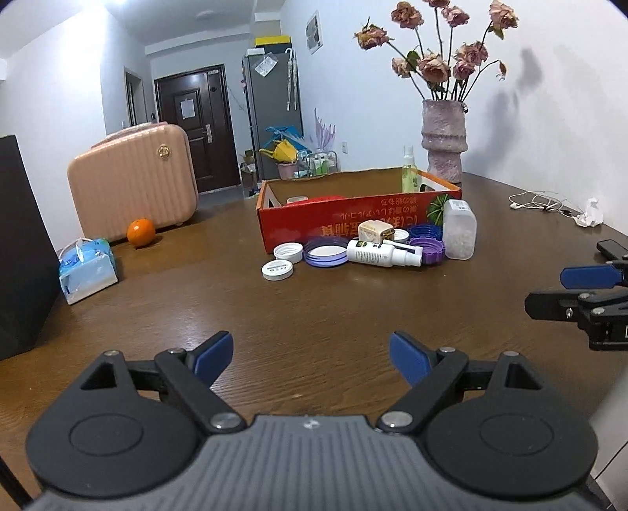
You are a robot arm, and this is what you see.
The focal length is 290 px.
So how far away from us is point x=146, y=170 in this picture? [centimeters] 53.9
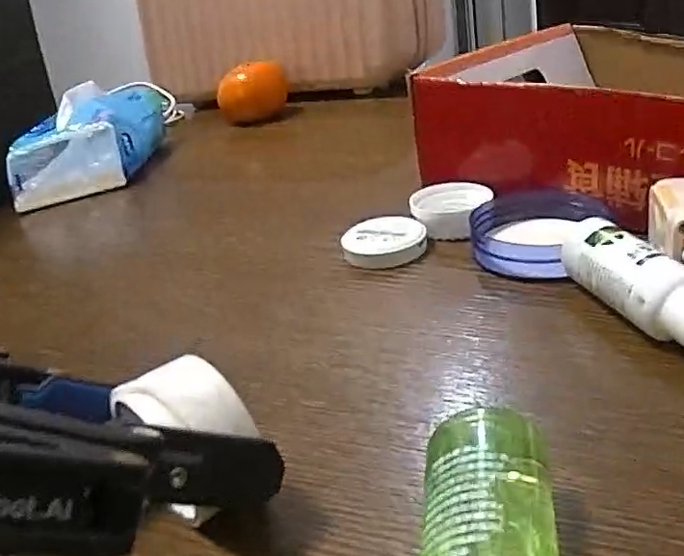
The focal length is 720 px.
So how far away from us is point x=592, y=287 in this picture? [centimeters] 26.5
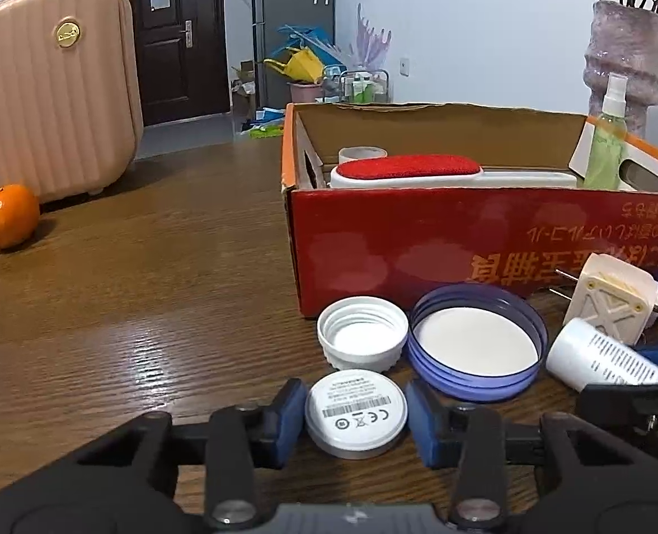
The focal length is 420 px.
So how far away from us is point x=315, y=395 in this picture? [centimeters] 15.2
